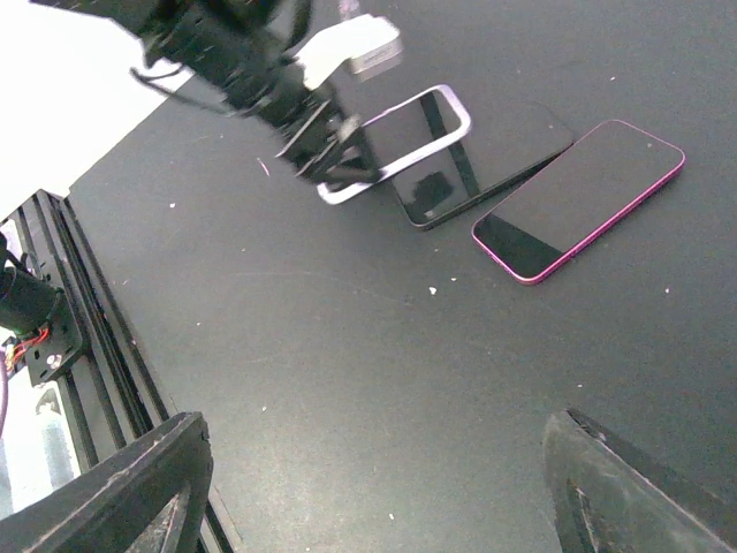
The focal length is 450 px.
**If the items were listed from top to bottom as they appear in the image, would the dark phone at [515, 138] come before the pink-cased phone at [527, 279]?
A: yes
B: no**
A

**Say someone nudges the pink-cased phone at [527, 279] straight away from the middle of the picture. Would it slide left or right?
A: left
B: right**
B

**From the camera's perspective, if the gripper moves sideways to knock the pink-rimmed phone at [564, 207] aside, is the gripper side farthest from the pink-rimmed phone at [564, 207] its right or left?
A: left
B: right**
A

